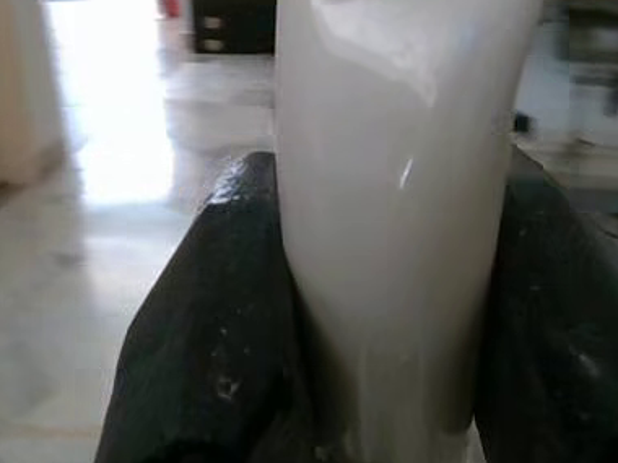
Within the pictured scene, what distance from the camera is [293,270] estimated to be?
0.064 m

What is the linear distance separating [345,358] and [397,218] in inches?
0.61

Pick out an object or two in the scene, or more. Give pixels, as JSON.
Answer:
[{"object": "cream dustpan handle", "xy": [413, 121]}]

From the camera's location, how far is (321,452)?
0.232 ft

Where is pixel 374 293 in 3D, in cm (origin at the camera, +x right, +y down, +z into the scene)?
(0.6, 0.5, 6.0)

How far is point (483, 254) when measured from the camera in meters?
0.062

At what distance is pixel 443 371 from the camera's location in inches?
2.60

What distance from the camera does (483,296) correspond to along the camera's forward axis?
6.5 cm

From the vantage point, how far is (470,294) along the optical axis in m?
0.063

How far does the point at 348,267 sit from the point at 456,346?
14mm

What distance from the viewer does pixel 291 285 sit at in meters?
0.064

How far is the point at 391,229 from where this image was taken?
58 millimetres

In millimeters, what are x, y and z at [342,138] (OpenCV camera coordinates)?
(3, -8, 57)
